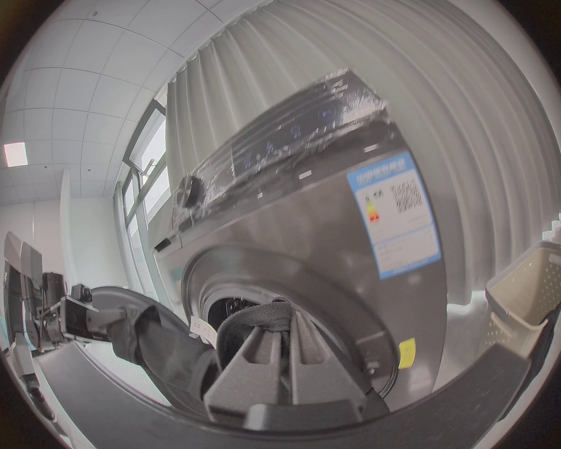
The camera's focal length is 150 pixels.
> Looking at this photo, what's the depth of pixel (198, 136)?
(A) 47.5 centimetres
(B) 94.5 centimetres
(B) 94.5 centimetres
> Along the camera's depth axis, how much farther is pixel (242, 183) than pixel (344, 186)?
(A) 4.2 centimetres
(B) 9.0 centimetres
(A) 4.2 centimetres
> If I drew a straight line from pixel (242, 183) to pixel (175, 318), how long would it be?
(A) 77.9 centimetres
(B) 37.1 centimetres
(B) 37.1 centimetres
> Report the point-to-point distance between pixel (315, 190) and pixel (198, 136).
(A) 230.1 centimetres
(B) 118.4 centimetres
(B) 118.4 centimetres
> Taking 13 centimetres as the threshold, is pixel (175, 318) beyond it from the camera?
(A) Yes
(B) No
(A) Yes
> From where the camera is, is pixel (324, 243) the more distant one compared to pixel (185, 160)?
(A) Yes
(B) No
(B) No
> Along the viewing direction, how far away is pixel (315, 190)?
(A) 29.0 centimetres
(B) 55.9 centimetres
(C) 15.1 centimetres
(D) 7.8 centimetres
(C) 15.1 centimetres
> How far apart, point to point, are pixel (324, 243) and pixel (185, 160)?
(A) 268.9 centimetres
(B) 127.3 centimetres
(B) 127.3 centimetres
